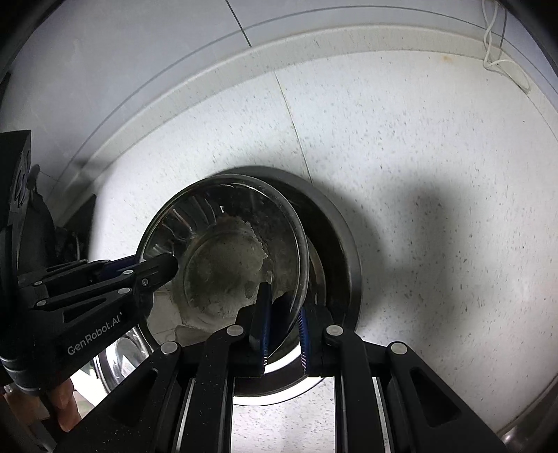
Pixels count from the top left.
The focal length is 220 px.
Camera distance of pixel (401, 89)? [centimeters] 18.3 centimeters.
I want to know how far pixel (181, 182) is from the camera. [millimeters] 245 millimeters.
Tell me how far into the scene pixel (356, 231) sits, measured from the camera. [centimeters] 16.7 centimeters.
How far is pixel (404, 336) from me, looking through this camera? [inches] 5.3 inches.
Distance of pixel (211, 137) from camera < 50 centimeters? Yes.
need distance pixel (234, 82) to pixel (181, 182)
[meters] 0.190 meters.
